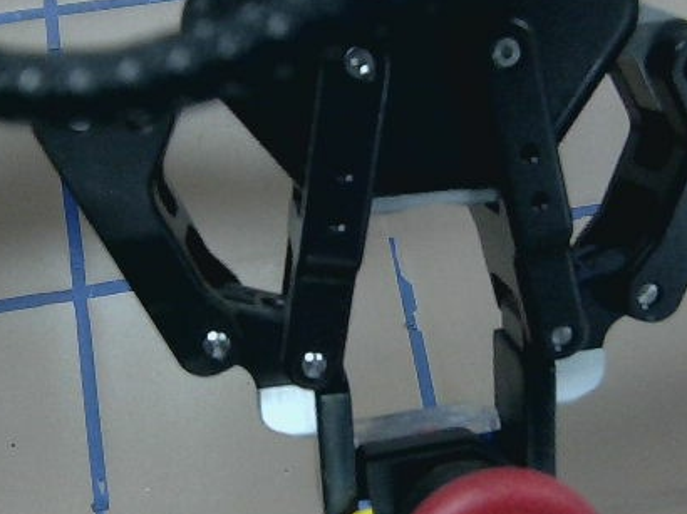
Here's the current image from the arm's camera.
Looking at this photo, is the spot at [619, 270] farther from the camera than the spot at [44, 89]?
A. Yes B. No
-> A.
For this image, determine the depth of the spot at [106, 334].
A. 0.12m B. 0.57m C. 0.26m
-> B.
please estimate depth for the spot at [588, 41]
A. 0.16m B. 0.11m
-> A.
